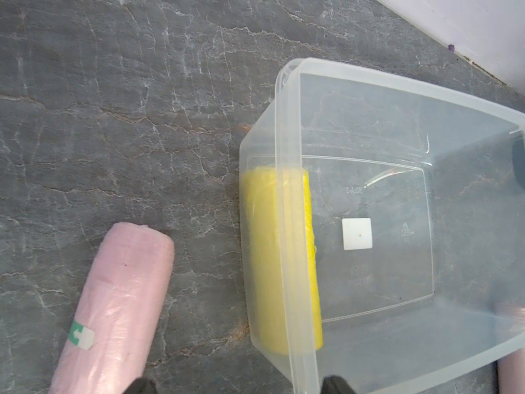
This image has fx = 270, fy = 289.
[request] Splitting the image down the middle and listing items per half, on which half's list, left or right, does the pink roll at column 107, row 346 not appear?
[reply] Right.
[request] If the photo were rotated 180 degrees, which side would the pink roll end up on, right or left?
[reply] Right.
